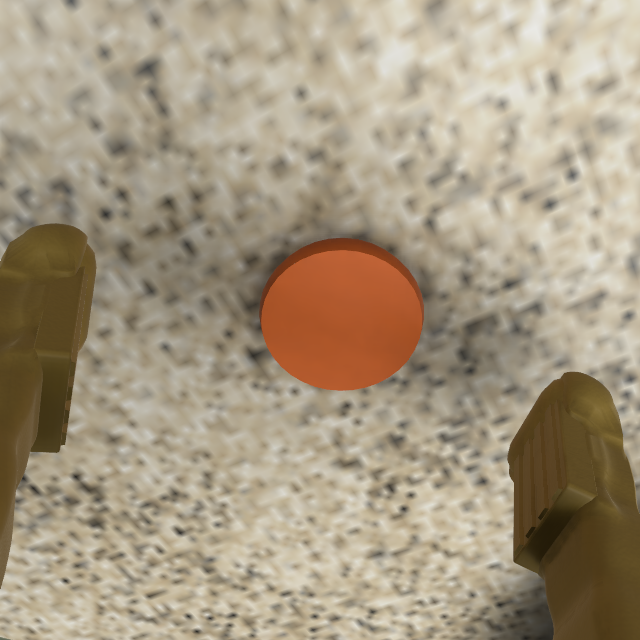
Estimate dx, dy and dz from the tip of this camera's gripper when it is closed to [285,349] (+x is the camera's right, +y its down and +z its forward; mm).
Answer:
(-9, 0, 16)

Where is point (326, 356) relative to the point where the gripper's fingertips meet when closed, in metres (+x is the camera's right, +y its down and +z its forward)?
(0.002, 0.002, 0.017)

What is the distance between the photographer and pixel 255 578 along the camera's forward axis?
8.15 inches

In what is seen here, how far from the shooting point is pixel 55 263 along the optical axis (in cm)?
11.0

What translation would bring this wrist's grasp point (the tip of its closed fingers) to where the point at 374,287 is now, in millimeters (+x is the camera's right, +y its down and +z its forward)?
(13, -16, 7)

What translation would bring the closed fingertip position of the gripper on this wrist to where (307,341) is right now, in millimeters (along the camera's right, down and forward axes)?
(-3, -2, 15)

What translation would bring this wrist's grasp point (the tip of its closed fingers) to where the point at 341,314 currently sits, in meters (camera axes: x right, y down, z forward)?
(0.005, -0.009, 0.011)

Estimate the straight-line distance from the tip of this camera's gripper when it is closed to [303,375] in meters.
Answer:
0.021

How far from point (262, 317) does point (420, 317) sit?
0.039m

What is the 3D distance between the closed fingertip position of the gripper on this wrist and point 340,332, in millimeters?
15

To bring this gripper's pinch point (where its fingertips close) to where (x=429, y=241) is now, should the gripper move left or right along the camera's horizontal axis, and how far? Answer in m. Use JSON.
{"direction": "right", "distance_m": 0.027}

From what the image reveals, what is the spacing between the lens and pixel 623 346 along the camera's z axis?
0.157 meters

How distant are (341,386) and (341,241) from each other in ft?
0.130

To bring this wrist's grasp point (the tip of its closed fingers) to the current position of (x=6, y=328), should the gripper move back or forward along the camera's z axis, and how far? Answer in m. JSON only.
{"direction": "back", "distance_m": 0.040}

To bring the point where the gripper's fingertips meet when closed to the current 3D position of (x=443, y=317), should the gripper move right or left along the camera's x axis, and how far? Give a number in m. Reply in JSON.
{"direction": "right", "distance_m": 0.032}

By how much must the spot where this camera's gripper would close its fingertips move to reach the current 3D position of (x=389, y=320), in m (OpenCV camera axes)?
(0.017, -0.008, 0.011)

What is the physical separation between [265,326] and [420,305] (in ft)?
0.127

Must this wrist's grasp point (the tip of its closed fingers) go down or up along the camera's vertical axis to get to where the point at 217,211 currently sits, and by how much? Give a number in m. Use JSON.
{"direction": "up", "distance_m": 0.034}

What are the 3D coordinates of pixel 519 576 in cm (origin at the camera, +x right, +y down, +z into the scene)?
(6.8, 8.7, 20.2)

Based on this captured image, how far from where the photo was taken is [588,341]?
157mm
